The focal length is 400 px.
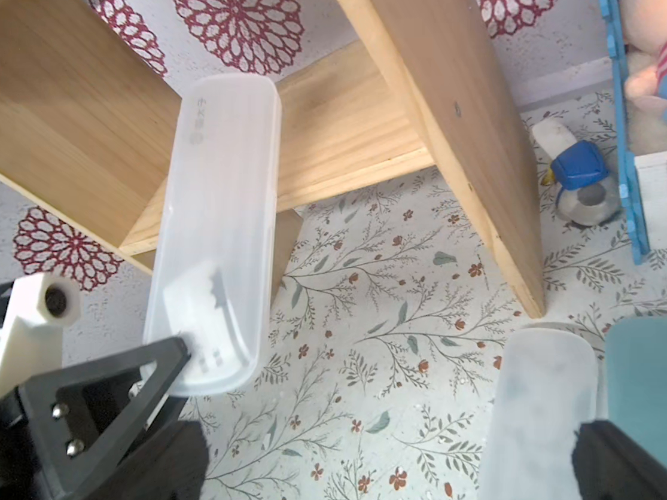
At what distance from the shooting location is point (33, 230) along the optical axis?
760 mm

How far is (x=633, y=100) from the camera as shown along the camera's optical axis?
31.3 cm

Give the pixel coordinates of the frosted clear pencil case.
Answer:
(218, 201)

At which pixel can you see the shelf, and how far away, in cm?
(58, 115), 44.0 cm

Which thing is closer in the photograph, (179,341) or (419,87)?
(419,87)

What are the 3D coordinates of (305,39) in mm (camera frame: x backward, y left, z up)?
(-600, 38, 300)

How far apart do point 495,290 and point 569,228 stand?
3.77 inches

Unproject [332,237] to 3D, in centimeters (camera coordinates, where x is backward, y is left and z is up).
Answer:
(-62.0, -0.3, 2.1)

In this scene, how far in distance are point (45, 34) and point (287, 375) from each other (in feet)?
1.40

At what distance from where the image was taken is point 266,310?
0.899ft

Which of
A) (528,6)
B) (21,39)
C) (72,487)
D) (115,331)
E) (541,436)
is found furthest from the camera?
(115,331)

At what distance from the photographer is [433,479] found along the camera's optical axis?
34.3 centimetres

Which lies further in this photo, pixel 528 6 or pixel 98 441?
pixel 528 6

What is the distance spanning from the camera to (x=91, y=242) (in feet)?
2.71

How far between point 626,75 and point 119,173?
0.53 m

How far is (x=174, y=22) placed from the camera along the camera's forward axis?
657 millimetres

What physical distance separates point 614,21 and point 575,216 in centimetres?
16.3

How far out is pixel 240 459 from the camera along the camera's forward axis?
0.49 meters

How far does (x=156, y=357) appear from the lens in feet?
0.87
